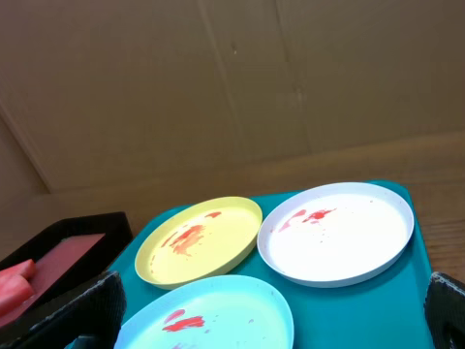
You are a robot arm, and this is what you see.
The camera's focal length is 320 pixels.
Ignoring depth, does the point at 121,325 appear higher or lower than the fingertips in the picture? lower
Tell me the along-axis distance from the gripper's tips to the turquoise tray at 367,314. 5.2 in
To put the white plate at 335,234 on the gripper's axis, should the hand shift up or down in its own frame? down
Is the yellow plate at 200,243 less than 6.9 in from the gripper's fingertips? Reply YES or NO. NO
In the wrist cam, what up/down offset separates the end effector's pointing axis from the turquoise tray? down by 6.4 in
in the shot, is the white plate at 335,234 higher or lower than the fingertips higher
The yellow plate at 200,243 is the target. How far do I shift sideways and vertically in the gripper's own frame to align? left by 4.3 in / down by 8.3 in
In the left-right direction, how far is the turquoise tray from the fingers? right by 3.3 in
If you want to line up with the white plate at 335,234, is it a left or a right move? right
